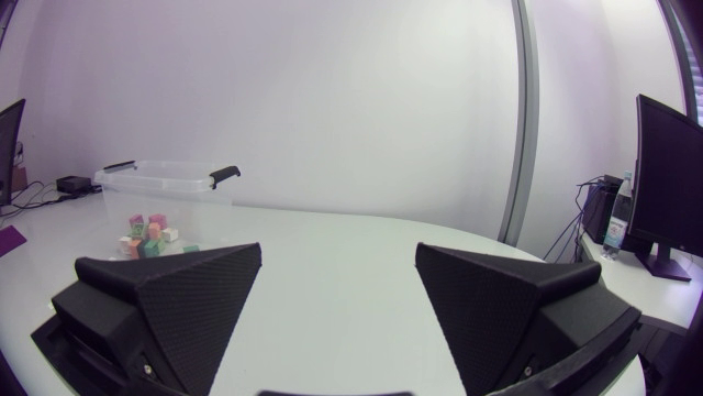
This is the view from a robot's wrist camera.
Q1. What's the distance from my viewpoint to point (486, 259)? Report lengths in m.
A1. 0.064m

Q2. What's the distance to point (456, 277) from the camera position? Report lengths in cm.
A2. 7.1cm

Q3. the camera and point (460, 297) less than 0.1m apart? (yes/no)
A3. yes

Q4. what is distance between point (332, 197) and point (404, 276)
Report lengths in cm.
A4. 41.7cm

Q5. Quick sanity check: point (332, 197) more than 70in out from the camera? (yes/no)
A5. no

